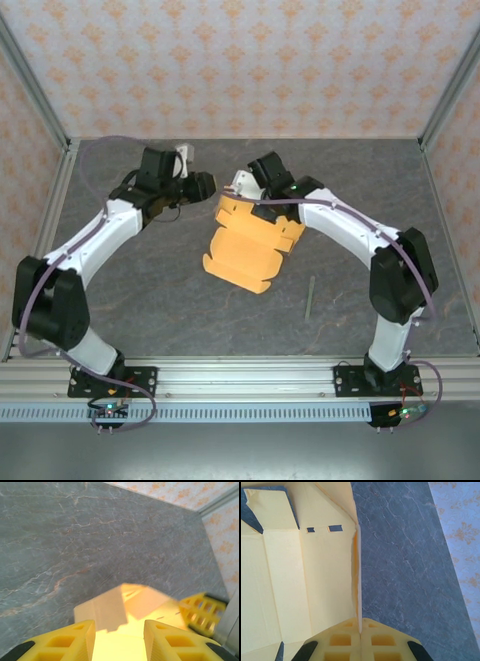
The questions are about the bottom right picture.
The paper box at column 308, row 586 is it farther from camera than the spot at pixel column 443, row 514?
No.

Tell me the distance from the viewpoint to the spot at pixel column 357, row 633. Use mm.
Roughly 70 mm.

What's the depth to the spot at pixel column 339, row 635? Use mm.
Maybe 72 mm.

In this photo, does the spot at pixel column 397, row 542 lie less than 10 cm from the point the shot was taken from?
No.

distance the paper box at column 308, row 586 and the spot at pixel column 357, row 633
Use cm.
About 15.0 cm apart.

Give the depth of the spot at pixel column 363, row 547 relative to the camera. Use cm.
It's roughly 25.6 cm from the lens.

